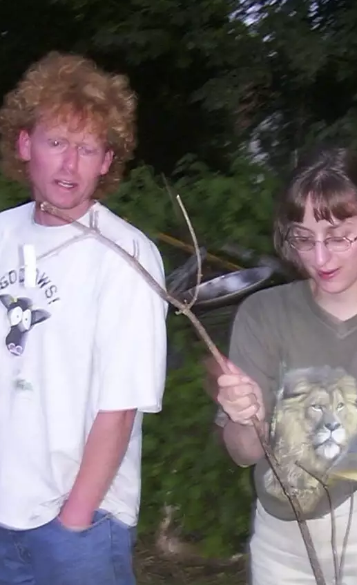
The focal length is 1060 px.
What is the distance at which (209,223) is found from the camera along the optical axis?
16.8 feet

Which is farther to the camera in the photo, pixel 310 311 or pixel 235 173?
pixel 235 173

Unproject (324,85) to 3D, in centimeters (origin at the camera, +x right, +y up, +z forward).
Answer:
(106, 149, 786)

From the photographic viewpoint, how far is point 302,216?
2.07 m

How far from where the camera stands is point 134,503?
2.38 meters

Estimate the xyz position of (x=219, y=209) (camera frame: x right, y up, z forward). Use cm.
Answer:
(20, 39, 511)

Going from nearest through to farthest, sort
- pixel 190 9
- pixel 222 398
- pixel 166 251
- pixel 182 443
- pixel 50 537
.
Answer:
pixel 222 398 < pixel 50 537 < pixel 182 443 < pixel 166 251 < pixel 190 9

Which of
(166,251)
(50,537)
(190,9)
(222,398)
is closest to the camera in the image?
(222,398)

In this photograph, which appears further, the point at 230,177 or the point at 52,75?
the point at 230,177

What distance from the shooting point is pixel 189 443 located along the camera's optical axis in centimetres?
434

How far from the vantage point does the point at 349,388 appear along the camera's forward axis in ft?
6.69

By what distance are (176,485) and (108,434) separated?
7.29 ft

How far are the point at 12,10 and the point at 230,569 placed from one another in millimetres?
6689

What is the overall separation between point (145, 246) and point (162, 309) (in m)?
0.14

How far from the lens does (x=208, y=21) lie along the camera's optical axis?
8179 mm

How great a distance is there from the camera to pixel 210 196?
5.10 meters

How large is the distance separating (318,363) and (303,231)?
10.2 inches

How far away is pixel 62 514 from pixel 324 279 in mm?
753

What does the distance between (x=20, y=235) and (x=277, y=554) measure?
0.88m

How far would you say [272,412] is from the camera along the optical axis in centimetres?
212

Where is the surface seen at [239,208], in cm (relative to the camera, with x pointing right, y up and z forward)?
(29, 39, 500)

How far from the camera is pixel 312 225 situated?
2.05 meters

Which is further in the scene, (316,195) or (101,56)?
(101,56)
